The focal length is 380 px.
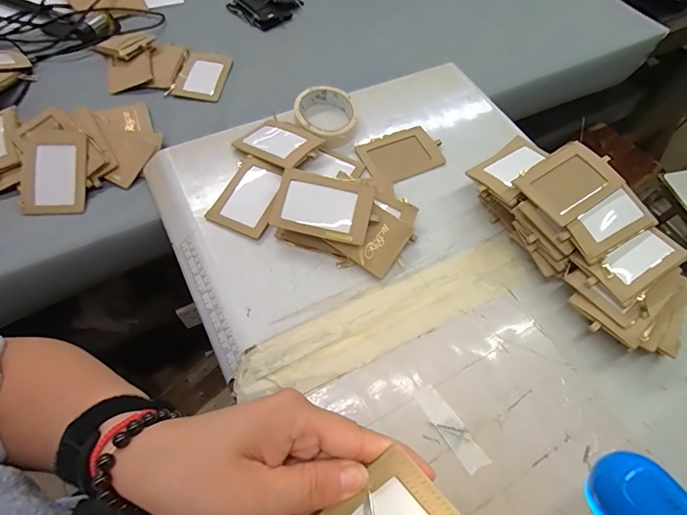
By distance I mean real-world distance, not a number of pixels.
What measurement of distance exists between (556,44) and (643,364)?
2.265ft

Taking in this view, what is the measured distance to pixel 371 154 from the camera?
1.731 feet

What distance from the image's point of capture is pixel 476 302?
0.44 meters

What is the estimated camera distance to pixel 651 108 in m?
1.24

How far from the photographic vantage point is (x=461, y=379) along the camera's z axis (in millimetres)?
396

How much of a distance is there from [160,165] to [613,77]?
36.59 inches

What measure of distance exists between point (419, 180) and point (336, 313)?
223mm

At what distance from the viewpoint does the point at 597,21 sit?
0.83 meters

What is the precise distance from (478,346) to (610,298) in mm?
142

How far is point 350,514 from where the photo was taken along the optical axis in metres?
0.20

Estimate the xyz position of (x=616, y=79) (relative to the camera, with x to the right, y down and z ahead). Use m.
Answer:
(0.610, -0.397, 0.849)

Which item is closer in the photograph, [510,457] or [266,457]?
[266,457]

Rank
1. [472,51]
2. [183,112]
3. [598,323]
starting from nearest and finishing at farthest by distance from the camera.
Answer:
[598,323] < [183,112] < [472,51]

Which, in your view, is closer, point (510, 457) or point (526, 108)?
point (510, 457)

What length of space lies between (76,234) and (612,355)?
2.149ft

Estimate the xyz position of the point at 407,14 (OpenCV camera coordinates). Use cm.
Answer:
(13.4, -50.2, 79.4)

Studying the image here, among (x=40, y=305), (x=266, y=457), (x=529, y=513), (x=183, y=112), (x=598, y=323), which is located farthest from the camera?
(x=183, y=112)

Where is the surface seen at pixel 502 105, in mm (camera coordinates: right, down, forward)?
(304, -291, 728)

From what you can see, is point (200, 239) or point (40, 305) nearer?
point (200, 239)

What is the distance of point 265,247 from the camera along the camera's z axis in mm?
457

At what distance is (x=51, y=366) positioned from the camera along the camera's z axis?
0.973 ft

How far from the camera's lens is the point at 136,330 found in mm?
781

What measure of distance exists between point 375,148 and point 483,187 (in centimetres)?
16.0
